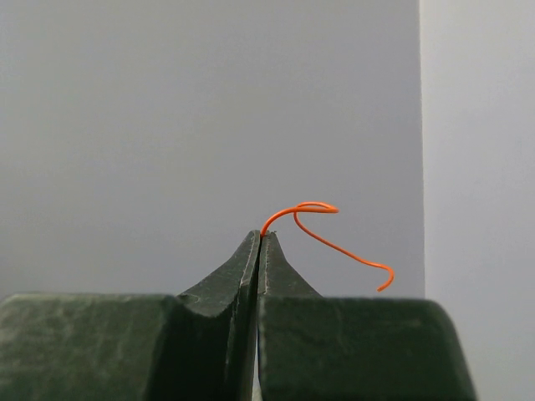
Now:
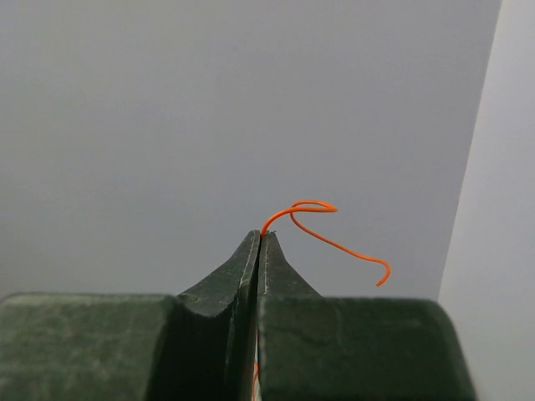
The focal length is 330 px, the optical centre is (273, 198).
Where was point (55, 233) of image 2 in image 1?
hidden
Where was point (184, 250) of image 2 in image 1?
hidden
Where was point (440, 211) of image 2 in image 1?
[411, 273]
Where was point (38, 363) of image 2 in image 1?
on the gripper
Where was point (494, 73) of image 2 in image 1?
[431, 161]
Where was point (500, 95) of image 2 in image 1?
[437, 178]
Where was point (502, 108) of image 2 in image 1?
[440, 188]
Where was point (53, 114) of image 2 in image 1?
[81, 212]
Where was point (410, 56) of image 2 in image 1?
[362, 151]
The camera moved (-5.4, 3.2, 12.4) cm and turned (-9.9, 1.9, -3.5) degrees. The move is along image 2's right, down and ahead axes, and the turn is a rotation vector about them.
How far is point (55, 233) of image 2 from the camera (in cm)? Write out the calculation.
In image 1: hidden, so can't triangulate
Depth ≈ 69.5 cm
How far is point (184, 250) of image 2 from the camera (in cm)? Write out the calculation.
In image 1: hidden, so can't triangulate
Depth ≈ 70.7 cm
